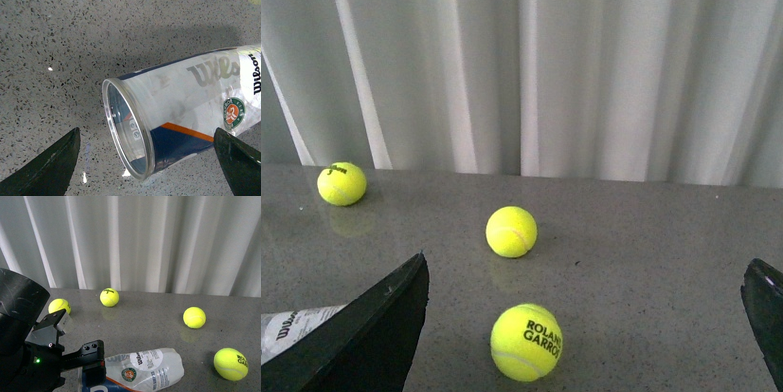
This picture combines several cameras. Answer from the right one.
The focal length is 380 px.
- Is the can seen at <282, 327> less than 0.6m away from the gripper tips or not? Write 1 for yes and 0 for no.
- 1
